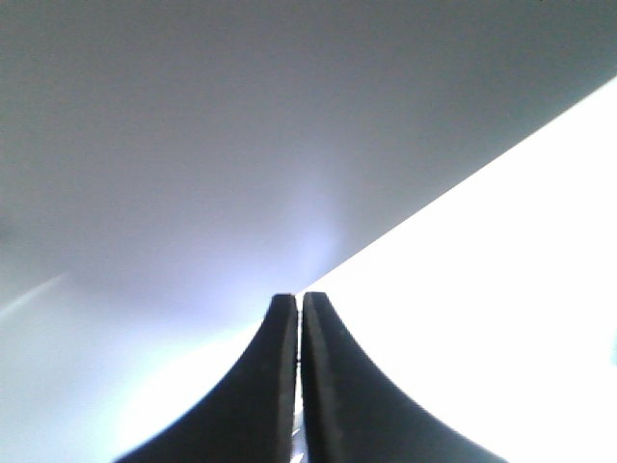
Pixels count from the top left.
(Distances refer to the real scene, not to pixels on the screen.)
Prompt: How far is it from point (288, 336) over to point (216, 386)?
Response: Somewhere around 0.024 m.

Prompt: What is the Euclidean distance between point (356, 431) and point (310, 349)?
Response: That's roughly 0.031 m.

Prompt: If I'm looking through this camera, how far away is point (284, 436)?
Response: Roughly 0.062 m.

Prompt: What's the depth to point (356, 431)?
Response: Point (356, 431) sits about 0.064 m away.

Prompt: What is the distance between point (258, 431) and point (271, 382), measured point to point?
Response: roughly 0.015 m

